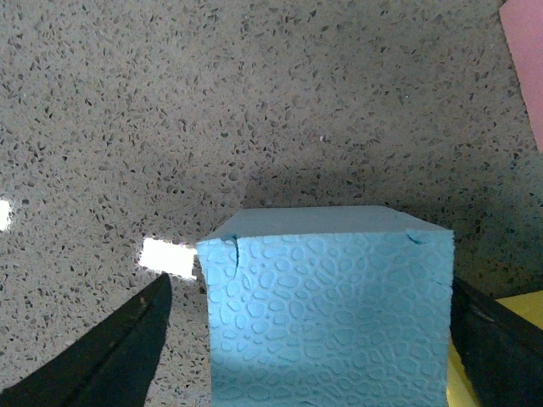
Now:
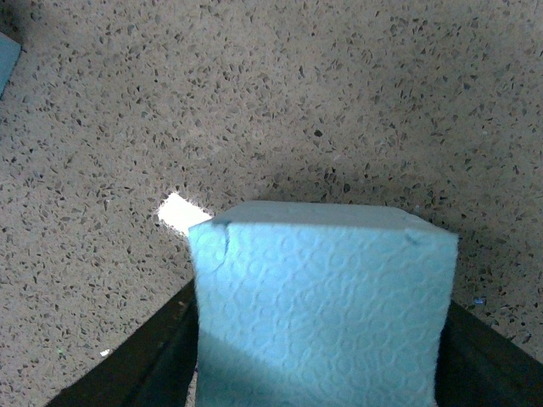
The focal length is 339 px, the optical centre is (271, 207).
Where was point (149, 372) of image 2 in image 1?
on the gripper
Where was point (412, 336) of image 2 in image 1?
moved
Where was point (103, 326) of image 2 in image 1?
out of view
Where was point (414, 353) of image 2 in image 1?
moved
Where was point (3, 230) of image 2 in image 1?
out of view
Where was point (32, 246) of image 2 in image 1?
out of view
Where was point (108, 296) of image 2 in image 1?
out of view
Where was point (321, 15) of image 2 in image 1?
out of view
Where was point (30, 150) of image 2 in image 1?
out of view
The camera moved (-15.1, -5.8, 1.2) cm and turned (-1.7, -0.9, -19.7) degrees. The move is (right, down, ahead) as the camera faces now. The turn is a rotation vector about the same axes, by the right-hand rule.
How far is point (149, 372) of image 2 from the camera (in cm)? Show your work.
Match in image 1: it moves with the camera, so can't triangulate
Estimated depth ≈ 6.3 cm
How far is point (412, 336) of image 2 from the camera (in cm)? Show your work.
Match in image 1: it moved, so can't triangulate
Estimated depth ≈ 7.3 cm
